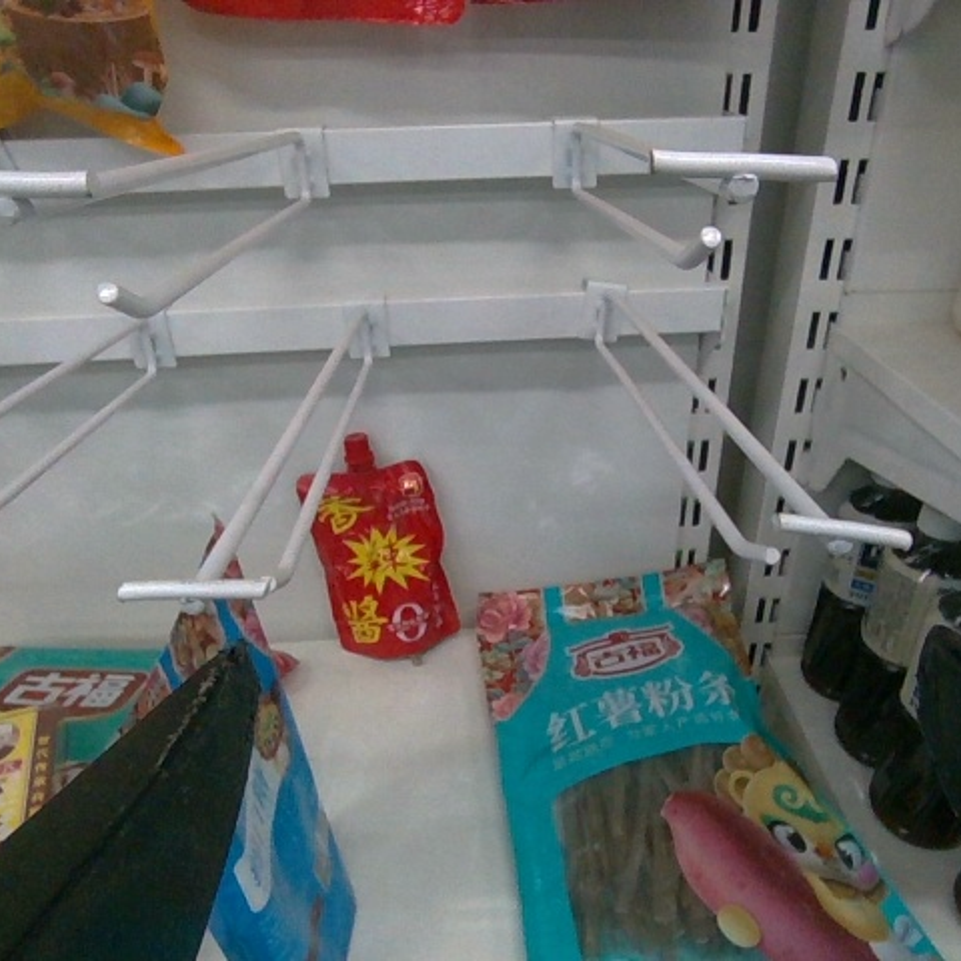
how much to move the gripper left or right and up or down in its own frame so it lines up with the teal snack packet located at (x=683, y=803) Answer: right: 89 mm / down: 292 mm
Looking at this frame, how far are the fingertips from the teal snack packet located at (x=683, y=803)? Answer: approx. 375 mm
